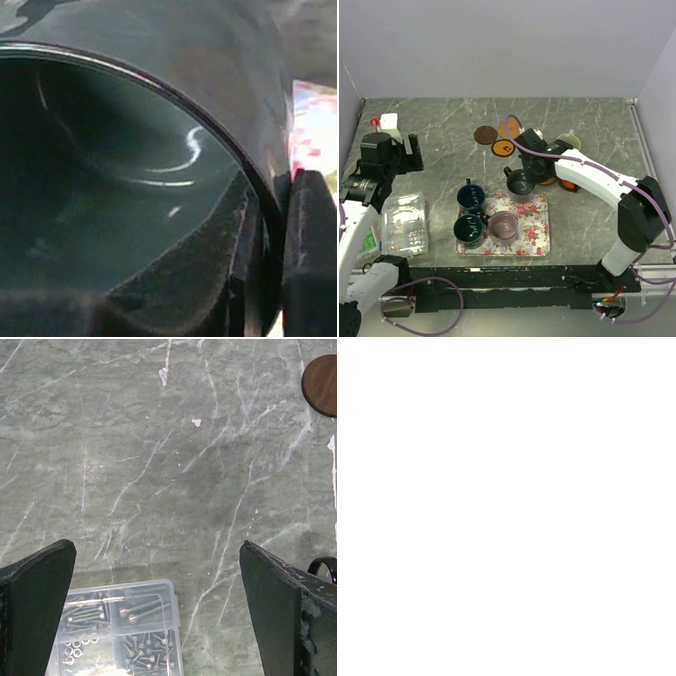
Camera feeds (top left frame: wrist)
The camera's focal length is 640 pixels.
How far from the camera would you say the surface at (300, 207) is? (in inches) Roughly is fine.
The depth is 4in.

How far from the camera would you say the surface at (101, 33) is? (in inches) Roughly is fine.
The depth is 5in.

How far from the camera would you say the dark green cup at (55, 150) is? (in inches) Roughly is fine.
The depth is 7in.

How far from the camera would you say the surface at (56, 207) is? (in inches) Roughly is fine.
The depth is 7in.

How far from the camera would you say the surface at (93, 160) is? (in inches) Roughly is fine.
The depth is 7in.

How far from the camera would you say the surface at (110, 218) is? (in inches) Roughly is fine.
The depth is 7in.

